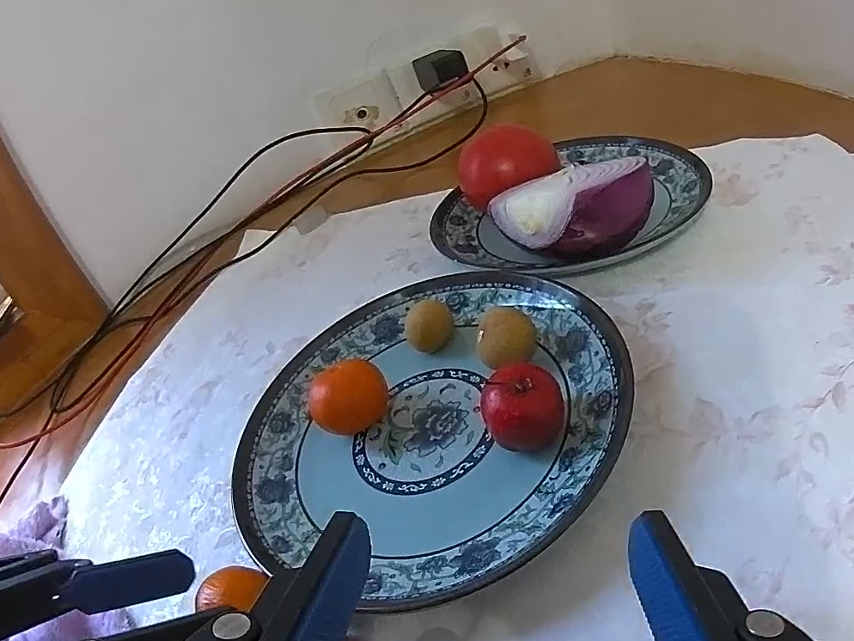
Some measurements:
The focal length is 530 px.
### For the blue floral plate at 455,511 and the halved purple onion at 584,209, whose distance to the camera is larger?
the halved purple onion

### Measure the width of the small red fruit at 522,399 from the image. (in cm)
2.9 cm

